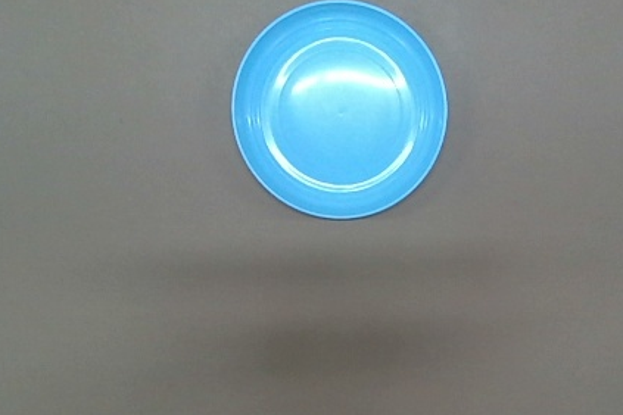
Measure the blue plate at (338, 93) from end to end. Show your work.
Physical span ≈ 19.8 cm
Opposite edges: (340, 0), (340, 218)
Span in pixels = 218 − 0 = 218 px
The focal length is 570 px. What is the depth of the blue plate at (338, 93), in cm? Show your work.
Depth = focal length × physical span ÷ span in pixels = 570 × 19.8 ÷ 218 = 51.8 cm
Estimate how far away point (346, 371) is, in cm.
59.2
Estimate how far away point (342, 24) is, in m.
0.522
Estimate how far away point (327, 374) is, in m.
0.592
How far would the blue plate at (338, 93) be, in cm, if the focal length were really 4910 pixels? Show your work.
Depth = focal length × physical span ÷ span in pixels = 4910 × 19.8 ÷ 218 = 446.0 cm
